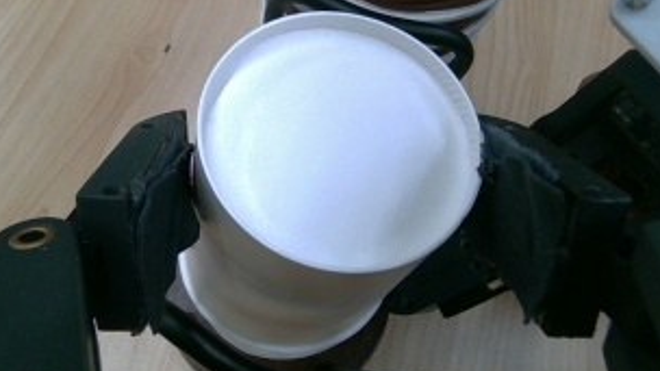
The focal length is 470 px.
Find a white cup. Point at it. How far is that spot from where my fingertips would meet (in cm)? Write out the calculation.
Where the fingertips would meet: pixel (317, 170), depth ≈ 11.4 cm
White cup: pixel (339, 137), depth ≈ 9.3 cm
Ahead = object depth - fingertip depth = 9.3 - 11.4 = -2.1 cm
Right of the fingertips ≈ 0.3 cm
Down from the fingertips ≈ -0.8 cm
Distance = sqrt(ahead^2 + right^2 + down^2) = sqrt((-2.1)^2 + 0.3^2 + (-0.8)^2) = 2.3 cm
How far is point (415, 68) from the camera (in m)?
0.102
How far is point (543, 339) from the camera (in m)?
0.227
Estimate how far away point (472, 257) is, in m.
0.158
